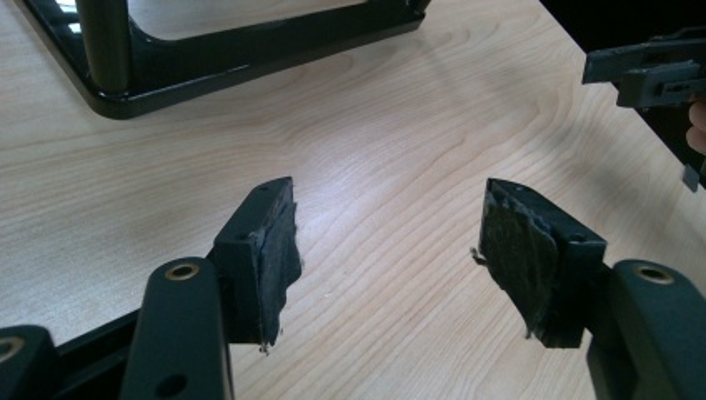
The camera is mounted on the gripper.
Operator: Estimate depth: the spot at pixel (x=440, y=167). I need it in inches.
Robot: The camera is 9.9in from the spot at pixel (x=440, y=167).
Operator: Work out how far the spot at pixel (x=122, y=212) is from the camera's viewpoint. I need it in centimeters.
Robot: Somewhere near 15.2cm.
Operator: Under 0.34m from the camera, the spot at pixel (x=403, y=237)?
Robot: Yes.
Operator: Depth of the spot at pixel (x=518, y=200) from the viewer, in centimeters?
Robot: It's roughly 8.7cm from the lens.
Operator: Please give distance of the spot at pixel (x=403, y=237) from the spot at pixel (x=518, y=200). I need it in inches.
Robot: Looks like 4.9in.
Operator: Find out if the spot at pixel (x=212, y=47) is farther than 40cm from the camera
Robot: No.
